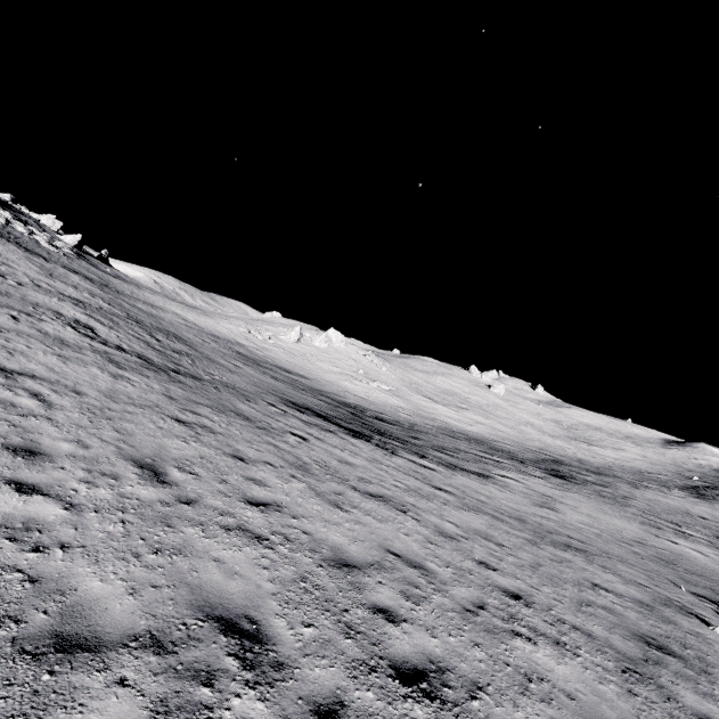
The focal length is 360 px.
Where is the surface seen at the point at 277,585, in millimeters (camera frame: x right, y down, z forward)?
(-1227, 3398, 5441)

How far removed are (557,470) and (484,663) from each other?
30.8 metres

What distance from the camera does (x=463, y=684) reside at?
192 inches

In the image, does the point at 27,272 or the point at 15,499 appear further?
the point at 27,272

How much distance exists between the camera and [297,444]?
12302mm

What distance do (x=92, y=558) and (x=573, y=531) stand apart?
1639 cm

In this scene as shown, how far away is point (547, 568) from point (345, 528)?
20.3 feet

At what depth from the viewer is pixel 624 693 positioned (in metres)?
5.93

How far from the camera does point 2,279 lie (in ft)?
57.6

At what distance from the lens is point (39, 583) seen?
4074 mm

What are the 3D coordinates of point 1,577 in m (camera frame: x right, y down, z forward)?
(-3.92, 2.40, 3.99)

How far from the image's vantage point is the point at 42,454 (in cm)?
638

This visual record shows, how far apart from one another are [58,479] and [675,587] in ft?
57.4

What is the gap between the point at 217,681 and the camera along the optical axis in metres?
3.76

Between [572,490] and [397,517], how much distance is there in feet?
66.1

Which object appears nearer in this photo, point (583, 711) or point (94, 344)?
point (583, 711)

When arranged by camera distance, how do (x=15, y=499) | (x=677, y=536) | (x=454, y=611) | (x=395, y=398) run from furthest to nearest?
(x=395, y=398), (x=677, y=536), (x=454, y=611), (x=15, y=499)

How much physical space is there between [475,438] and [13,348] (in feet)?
111

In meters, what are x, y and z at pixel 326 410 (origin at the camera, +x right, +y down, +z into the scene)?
(-1.91, 3.05, 21.18)

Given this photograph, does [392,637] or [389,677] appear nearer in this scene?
[389,677]

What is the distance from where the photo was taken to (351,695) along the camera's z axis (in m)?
4.15

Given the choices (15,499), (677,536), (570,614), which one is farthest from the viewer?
(677,536)

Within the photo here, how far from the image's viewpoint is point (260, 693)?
3.80m
